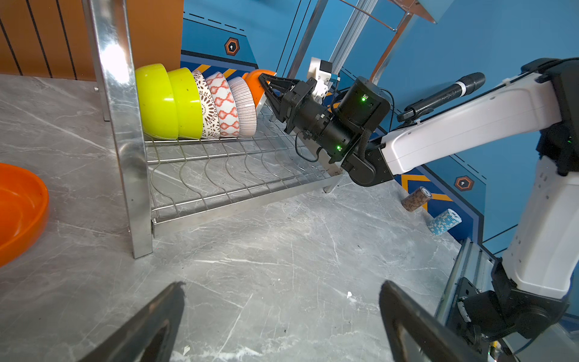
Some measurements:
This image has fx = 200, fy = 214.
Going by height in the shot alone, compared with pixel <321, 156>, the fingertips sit lower.
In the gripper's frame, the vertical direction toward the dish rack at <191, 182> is down.
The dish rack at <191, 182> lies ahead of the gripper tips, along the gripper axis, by 25 centimeters.
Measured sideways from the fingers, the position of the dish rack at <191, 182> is 16 centimeters left.
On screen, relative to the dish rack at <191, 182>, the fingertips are lower.
